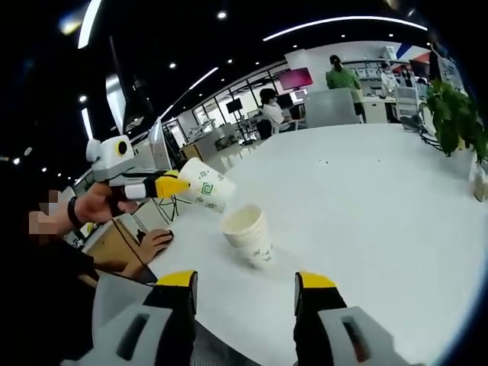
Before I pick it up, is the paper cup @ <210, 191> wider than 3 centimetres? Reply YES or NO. YES.
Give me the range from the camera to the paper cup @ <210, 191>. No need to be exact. 23 centimetres.
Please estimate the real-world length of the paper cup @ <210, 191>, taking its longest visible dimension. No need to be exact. 8 centimetres.
